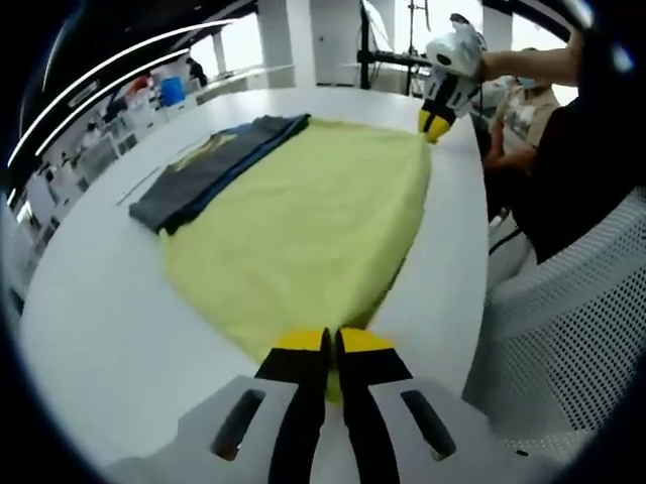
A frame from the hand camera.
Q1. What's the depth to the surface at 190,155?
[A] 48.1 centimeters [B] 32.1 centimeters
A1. B

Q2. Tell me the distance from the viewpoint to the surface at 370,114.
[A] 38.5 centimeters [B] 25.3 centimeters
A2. A

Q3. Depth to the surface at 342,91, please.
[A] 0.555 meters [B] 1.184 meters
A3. A

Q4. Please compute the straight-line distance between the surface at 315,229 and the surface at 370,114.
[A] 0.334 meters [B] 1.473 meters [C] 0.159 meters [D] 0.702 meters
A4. A

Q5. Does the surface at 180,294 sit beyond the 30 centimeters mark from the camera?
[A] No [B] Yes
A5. A

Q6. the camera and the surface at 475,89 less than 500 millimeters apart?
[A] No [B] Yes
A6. B

